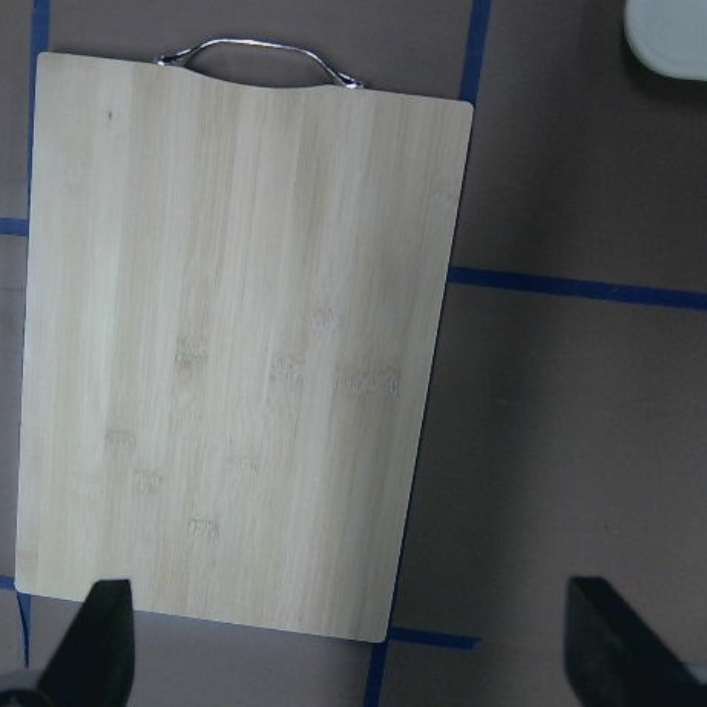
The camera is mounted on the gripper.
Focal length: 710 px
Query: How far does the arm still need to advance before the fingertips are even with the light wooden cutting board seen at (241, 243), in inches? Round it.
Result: around 10 in
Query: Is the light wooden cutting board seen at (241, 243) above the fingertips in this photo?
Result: yes
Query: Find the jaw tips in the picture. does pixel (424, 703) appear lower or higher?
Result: lower
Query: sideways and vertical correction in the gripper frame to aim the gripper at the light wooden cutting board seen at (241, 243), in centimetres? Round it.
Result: 4 cm to the left, then 9 cm up
